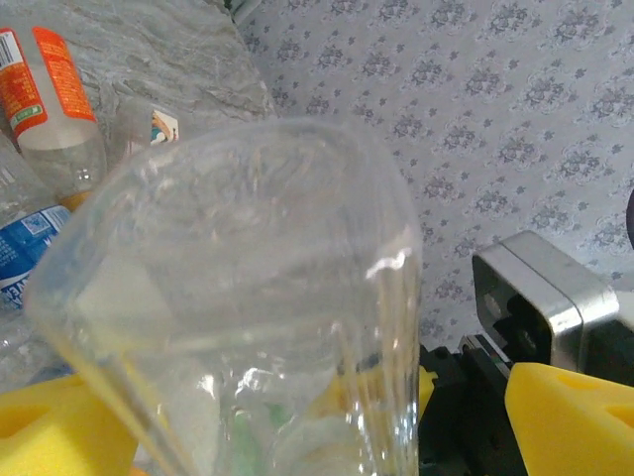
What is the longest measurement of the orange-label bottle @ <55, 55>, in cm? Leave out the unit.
7
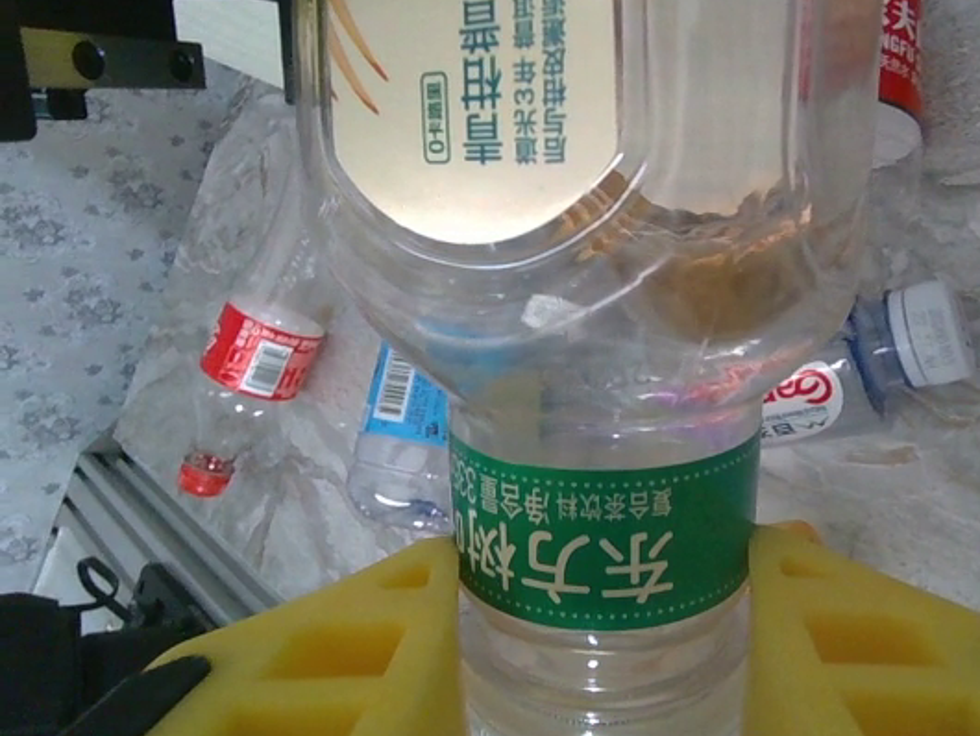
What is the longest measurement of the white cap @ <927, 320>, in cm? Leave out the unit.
3
